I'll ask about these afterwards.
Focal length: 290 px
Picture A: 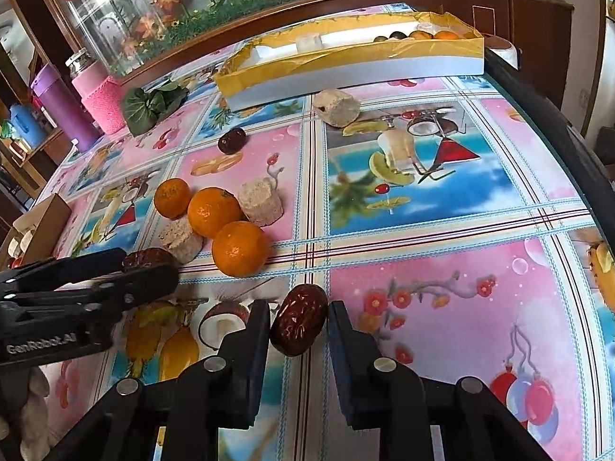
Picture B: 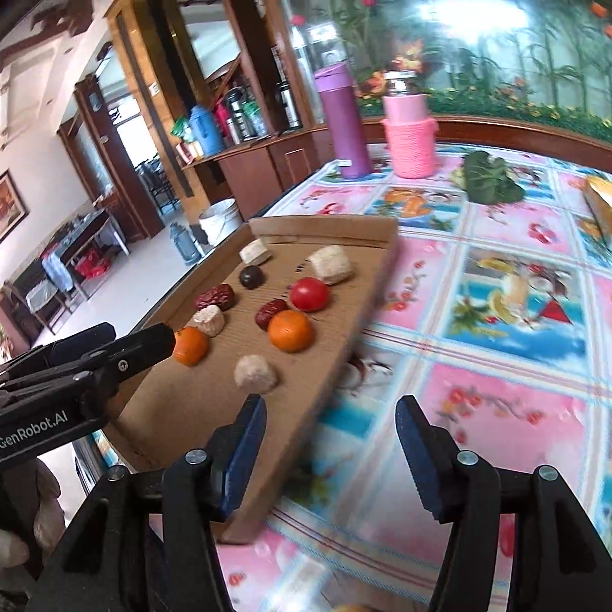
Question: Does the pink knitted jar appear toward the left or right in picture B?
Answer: right

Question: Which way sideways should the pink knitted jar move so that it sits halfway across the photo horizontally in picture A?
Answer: right

